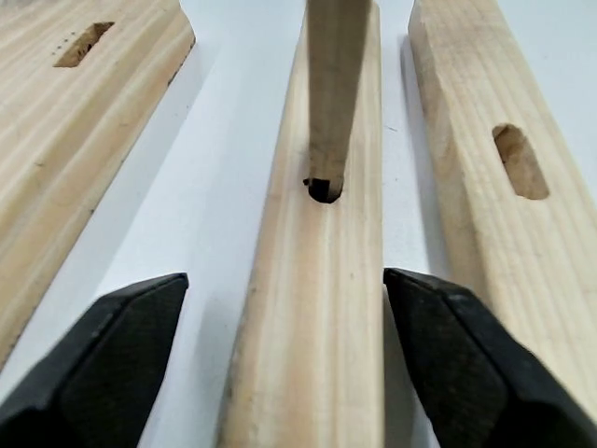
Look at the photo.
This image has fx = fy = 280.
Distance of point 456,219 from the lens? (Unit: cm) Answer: ~10.2 cm
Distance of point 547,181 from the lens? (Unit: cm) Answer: ~9.8 cm
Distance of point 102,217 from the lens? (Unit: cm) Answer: ~12.4 cm
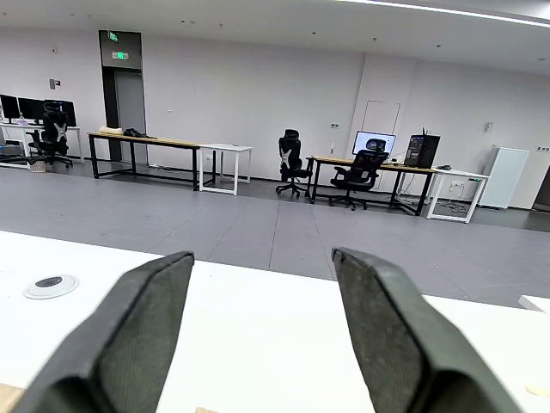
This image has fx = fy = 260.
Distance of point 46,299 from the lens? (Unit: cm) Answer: ~32.5 cm
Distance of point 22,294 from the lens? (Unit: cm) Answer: ~32.9 cm
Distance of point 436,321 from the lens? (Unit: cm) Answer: ~5.8 cm
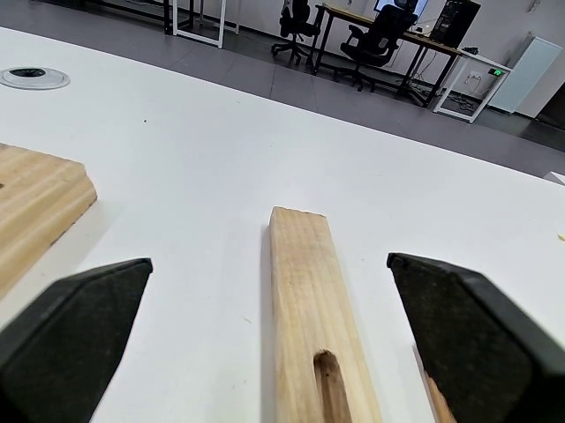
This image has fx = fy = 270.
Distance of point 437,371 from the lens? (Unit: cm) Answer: ~7.2 cm
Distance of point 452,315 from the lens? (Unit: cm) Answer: ~6.6 cm
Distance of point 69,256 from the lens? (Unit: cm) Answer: ~14.0 cm
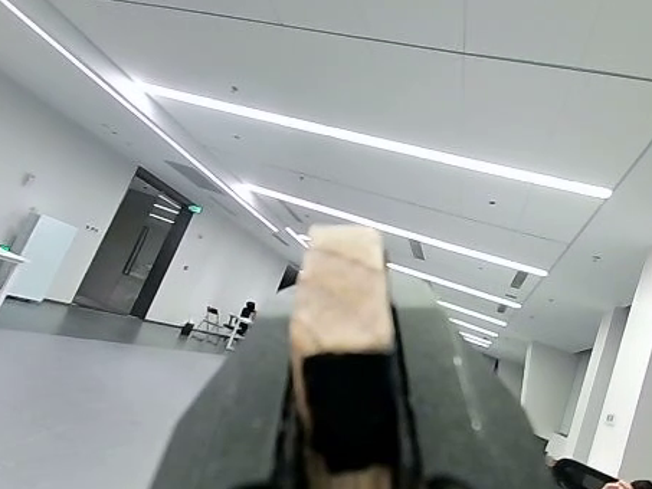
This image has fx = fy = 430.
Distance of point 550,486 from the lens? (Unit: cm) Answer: ~5.5 cm
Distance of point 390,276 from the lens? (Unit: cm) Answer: ~8.1 cm
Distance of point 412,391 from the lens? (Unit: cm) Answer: ~6.0 cm
